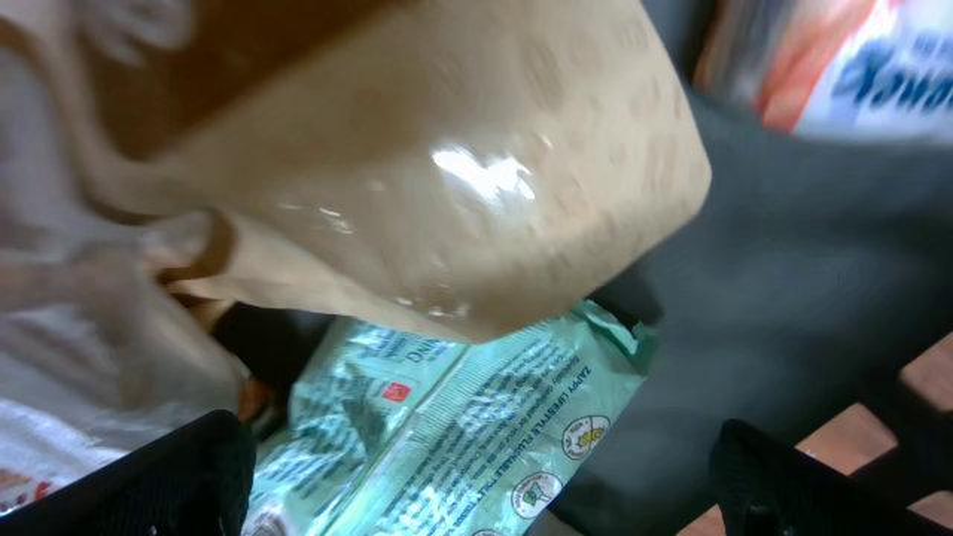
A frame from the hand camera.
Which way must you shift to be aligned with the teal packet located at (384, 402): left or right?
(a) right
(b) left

(b)

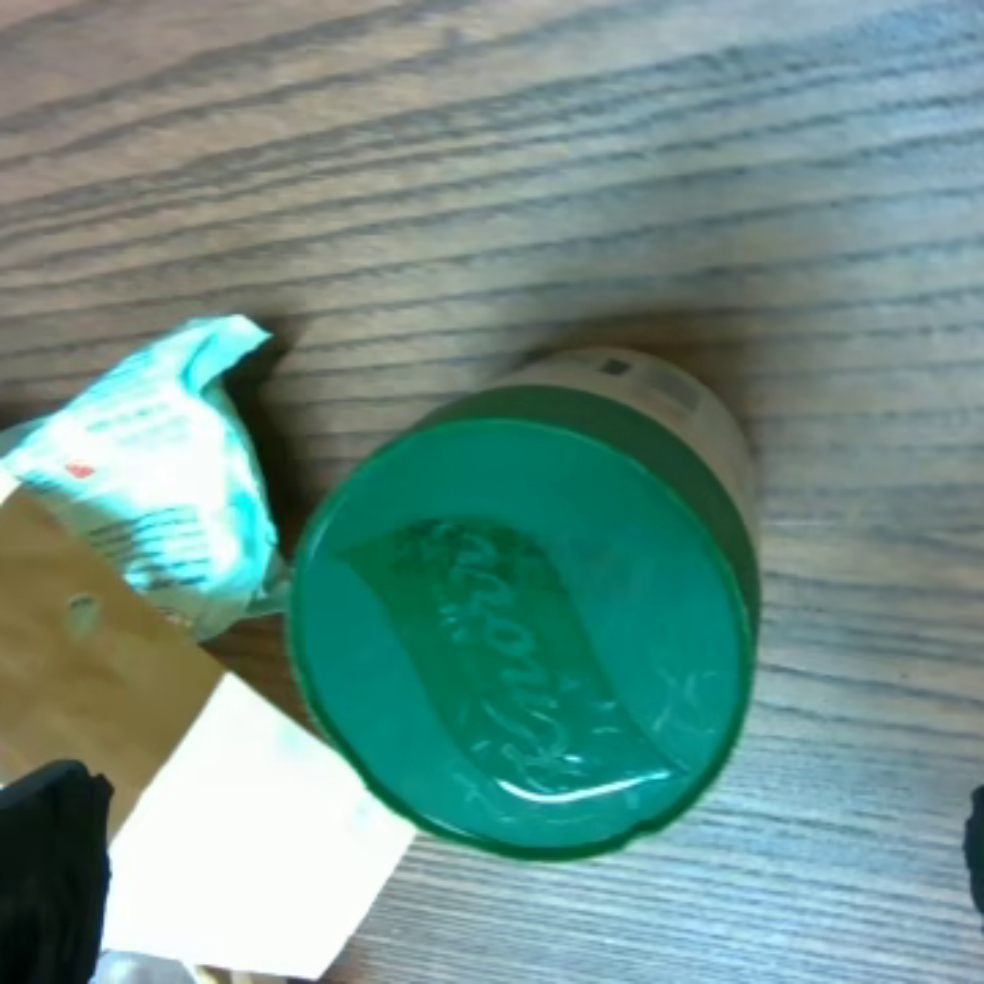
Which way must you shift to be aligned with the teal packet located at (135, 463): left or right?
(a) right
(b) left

(b)

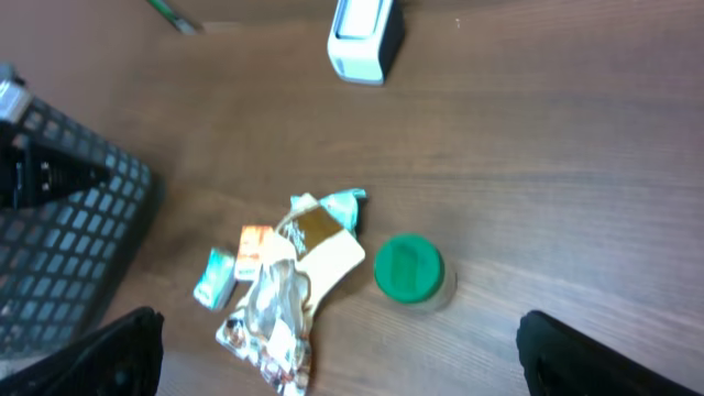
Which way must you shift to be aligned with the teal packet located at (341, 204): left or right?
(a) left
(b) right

(a)

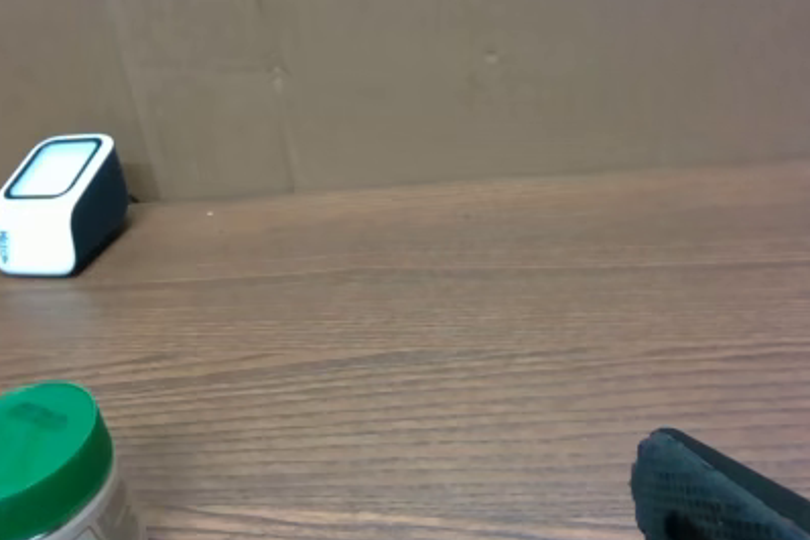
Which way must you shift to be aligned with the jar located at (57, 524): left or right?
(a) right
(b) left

(b)

